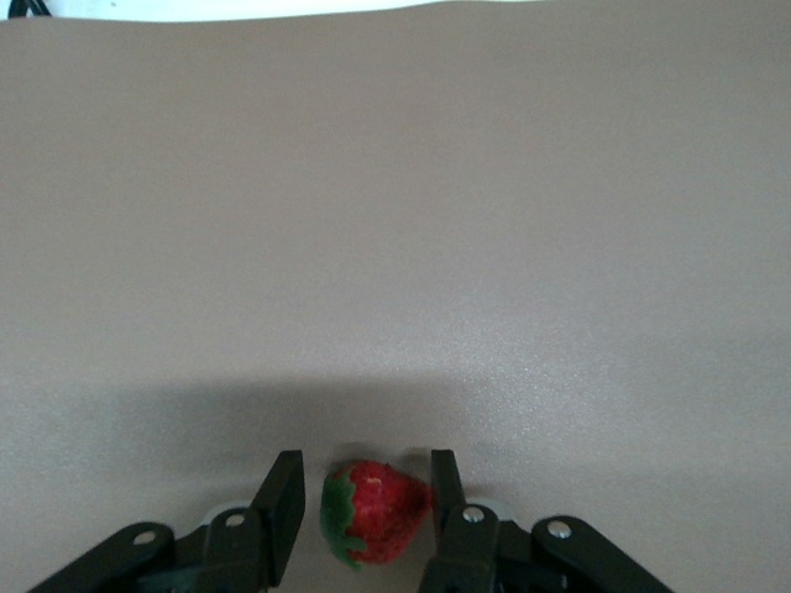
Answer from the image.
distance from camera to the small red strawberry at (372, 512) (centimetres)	13.9
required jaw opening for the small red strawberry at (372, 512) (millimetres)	31
